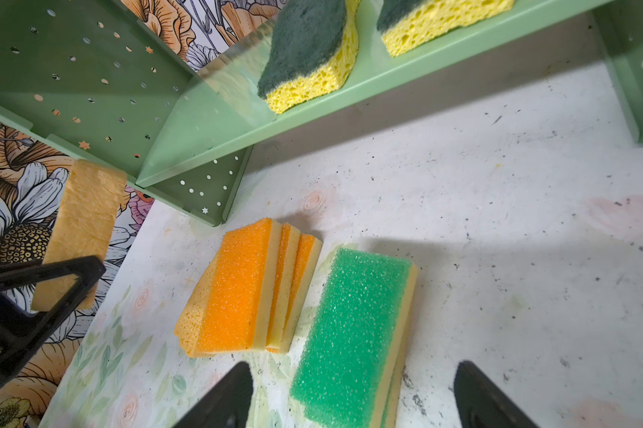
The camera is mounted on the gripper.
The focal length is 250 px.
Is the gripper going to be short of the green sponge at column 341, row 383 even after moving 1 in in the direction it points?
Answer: Yep
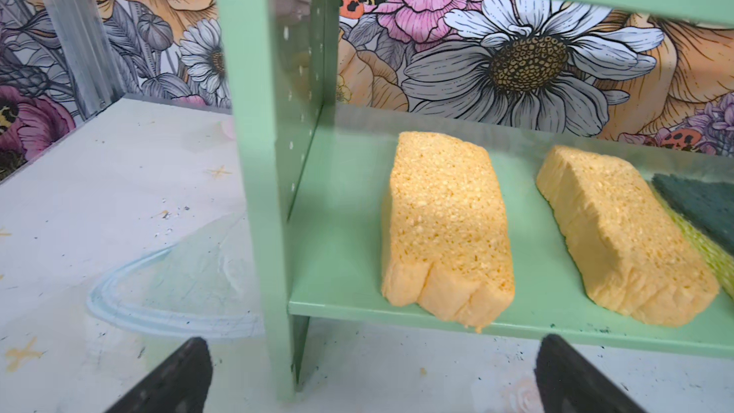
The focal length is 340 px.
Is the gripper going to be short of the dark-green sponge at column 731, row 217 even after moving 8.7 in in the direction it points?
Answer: Nope
